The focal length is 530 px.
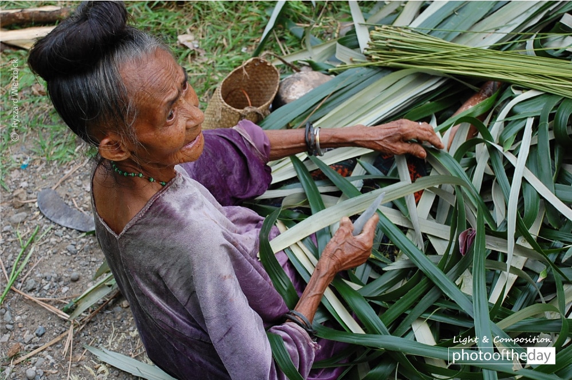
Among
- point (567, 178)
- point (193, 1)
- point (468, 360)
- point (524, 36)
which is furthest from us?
point (193, 1)

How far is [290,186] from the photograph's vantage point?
86.3 inches

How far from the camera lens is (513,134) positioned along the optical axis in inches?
75.2

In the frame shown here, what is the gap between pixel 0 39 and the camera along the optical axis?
3271 millimetres

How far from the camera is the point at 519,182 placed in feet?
5.73

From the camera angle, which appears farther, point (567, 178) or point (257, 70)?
point (257, 70)

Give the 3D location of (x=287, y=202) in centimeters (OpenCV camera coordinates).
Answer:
(0, 5, 209)

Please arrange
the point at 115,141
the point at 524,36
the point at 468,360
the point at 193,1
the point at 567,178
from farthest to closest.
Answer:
the point at 193,1
the point at 524,36
the point at 567,178
the point at 468,360
the point at 115,141

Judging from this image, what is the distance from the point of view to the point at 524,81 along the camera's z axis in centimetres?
200

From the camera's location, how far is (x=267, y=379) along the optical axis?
146 centimetres

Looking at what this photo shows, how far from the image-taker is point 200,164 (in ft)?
6.31

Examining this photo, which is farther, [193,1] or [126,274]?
[193,1]

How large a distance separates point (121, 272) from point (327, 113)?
3.93 feet

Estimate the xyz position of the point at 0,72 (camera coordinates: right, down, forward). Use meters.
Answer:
(-1.74, -0.71, 3.21)

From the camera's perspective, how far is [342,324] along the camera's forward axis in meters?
1.73

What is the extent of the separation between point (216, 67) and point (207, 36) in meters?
0.30

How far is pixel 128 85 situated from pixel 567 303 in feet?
4.75

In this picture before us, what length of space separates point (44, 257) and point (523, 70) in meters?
2.23

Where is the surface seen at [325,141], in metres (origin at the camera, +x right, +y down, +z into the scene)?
(0.16, -0.19, 2.10)

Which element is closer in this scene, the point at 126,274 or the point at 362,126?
the point at 126,274

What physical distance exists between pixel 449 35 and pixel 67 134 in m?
2.08

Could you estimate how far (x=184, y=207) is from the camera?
142cm

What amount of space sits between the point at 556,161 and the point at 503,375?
77 cm
